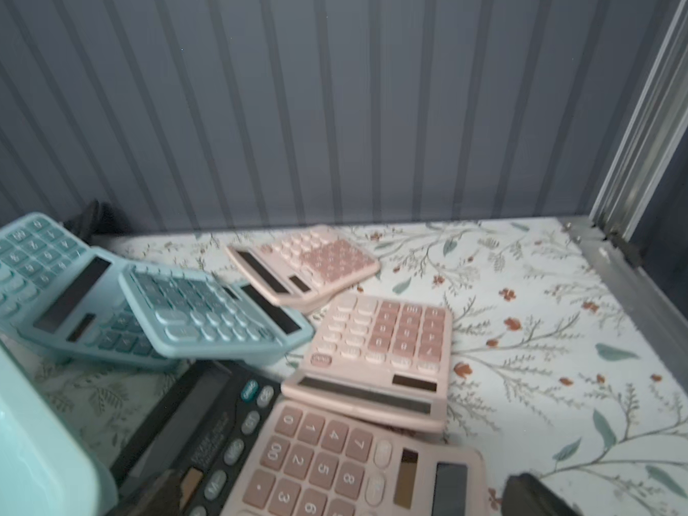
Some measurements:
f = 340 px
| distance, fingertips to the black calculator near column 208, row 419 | 7.8 in |
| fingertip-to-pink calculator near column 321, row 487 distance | 5.3 in |
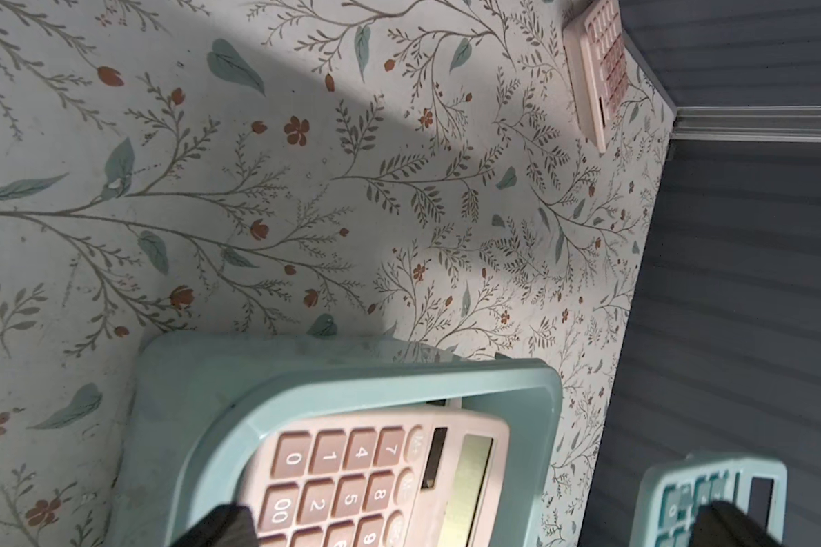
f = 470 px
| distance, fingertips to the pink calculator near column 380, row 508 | 5.9 in |
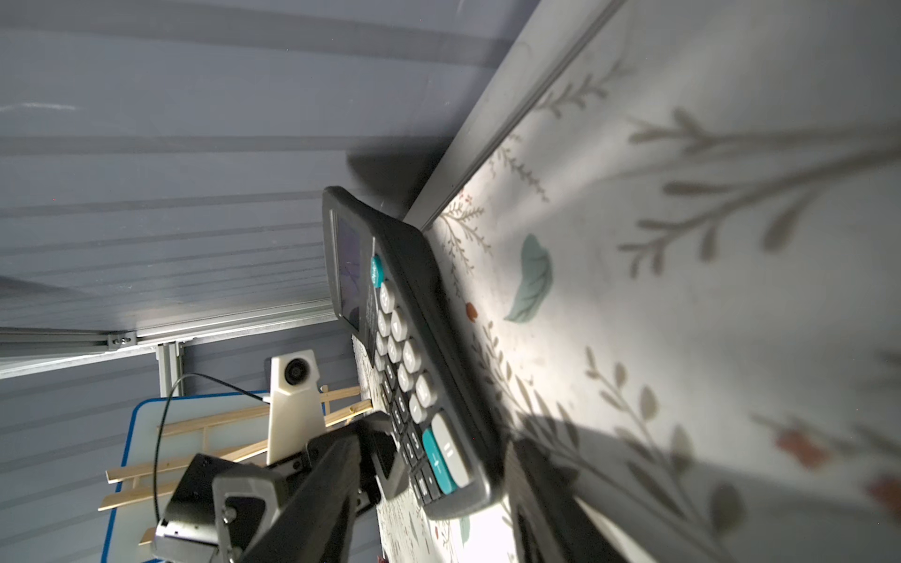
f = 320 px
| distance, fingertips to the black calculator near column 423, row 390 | 0.8 in |
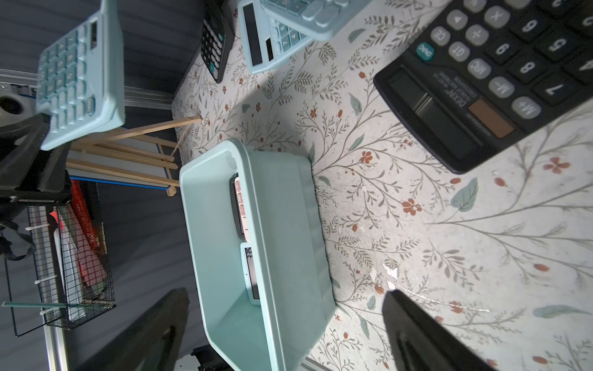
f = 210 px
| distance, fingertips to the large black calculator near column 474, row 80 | 8.7 in |
